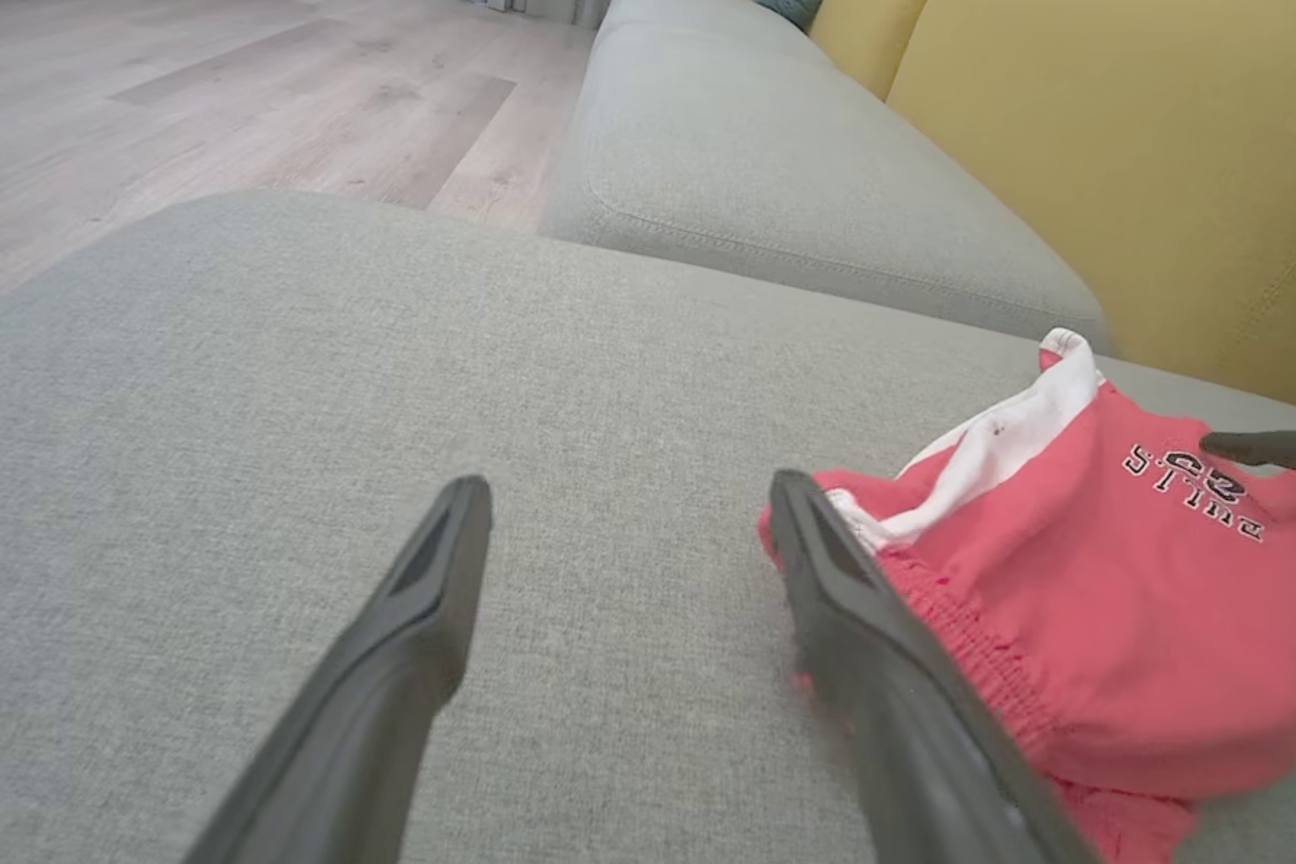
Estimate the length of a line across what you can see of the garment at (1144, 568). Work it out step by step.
Physical size ≈ 14.6 cm
Endpoints: (1012, 397), (1295, 762)
Size in the image = sqrt((1295 - 1012)^2 + (762 - 397)^2) = 462 px
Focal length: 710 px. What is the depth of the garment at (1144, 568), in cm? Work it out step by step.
Distance from the camera = focal length * physical size / size in the image = 710 * 14.6 / 462 = 22.4 cm
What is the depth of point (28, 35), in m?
1.645
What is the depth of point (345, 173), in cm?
138.2
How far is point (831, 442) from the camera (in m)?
0.302
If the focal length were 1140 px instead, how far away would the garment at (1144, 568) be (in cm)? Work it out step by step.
Distance from the camera = focal length * physical size / size in the image = 1140 * 14.6 / 462 = 36.0 cm
